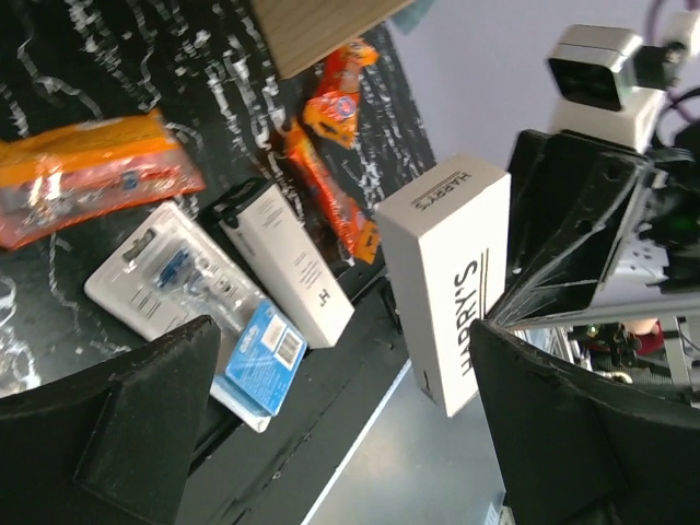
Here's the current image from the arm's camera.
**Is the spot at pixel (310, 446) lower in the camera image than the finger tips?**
yes

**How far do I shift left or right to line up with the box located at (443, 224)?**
4 centimeters right

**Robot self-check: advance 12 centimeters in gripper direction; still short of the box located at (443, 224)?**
no

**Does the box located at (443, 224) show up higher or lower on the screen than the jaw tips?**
higher

